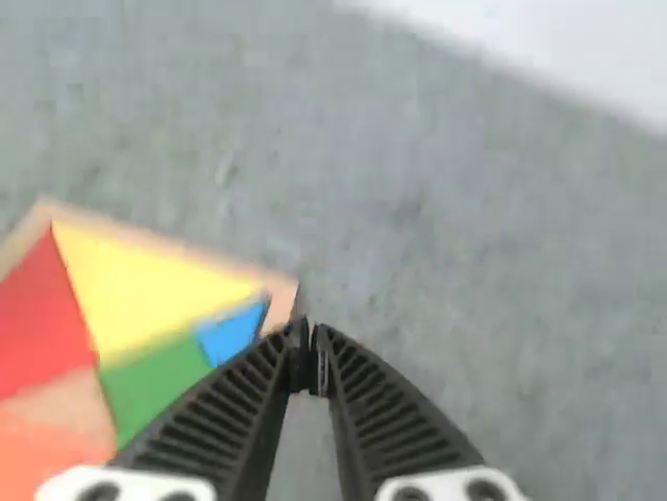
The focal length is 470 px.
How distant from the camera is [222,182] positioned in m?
0.241

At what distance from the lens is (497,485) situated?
7.4 cm

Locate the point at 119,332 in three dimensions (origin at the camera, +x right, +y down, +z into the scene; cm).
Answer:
(-7.9, 3.3, 18.0)

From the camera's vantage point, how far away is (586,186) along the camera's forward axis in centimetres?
29.5

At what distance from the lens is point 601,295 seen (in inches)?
9.65

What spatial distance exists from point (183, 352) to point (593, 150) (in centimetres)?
29.1

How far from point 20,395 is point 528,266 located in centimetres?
22.9

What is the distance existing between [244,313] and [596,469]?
15.6 centimetres

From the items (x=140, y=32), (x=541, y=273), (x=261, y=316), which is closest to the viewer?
(x=261, y=316)

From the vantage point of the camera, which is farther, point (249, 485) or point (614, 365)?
point (614, 365)

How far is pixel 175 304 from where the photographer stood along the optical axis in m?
0.191

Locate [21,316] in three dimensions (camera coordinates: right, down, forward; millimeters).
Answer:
(-115, 27, 178)

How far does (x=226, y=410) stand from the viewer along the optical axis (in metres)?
0.092

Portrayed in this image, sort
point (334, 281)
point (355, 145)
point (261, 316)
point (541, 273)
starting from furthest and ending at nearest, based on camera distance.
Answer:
point (355, 145) > point (541, 273) > point (334, 281) > point (261, 316)

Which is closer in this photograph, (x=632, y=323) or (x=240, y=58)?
(x=632, y=323)

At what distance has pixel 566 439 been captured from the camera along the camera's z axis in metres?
0.197

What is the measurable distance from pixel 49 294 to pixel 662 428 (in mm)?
265

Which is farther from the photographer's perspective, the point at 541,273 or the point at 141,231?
the point at 541,273

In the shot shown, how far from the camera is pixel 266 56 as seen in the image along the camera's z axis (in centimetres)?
31.0

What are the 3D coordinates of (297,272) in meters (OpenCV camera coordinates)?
(-0.014, 0.013, 0.219)

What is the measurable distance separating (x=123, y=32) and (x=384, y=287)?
230mm

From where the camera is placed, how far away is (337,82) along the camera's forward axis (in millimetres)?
306

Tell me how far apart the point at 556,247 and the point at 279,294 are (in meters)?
0.156
